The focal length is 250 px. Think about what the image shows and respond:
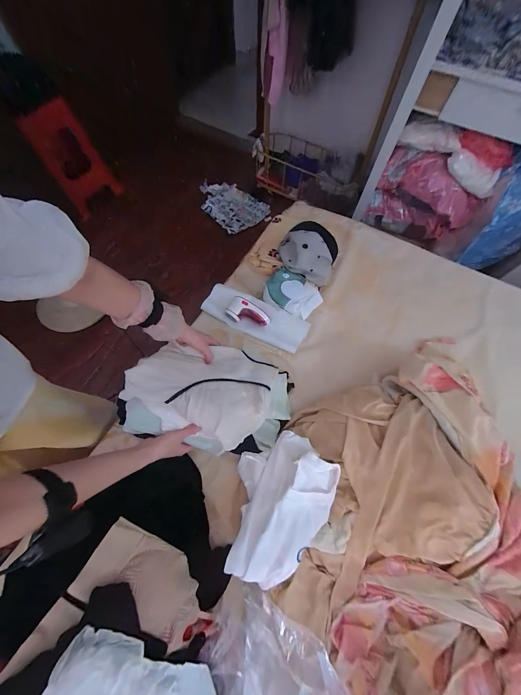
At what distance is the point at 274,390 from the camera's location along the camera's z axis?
2.067ft

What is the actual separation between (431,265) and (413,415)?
63.6 cm

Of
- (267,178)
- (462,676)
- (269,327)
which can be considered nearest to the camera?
(462,676)

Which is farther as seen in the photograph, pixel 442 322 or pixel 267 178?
pixel 267 178

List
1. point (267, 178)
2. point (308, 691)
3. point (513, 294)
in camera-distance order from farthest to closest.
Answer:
point (267, 178) > point (513, 294) > point (308, 691)

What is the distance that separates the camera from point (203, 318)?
0.784 meters

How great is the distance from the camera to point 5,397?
449 millimetres

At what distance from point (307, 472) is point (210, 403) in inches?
9.79

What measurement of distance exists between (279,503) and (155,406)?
32.3cm

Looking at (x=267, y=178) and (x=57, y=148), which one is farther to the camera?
(x=267, y=178)

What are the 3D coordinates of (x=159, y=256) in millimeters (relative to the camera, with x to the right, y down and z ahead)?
(-622, -560, 1525)

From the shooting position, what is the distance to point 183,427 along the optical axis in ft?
1.848

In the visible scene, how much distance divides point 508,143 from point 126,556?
5.904 ft

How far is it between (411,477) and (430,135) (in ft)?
4.603

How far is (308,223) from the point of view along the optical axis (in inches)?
35.55

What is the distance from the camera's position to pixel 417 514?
451 mm

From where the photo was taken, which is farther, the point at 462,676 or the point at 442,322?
the point at 442,322

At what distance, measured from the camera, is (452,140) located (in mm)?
1070

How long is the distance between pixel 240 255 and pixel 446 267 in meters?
1.089

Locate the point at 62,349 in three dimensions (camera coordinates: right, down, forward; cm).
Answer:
(-98.3, 0.8, 122.6)

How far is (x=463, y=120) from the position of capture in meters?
1.002

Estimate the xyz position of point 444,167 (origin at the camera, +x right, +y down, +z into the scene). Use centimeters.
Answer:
(84.9, -82.8, 113.9)

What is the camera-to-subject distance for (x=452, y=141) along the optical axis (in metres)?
1.072
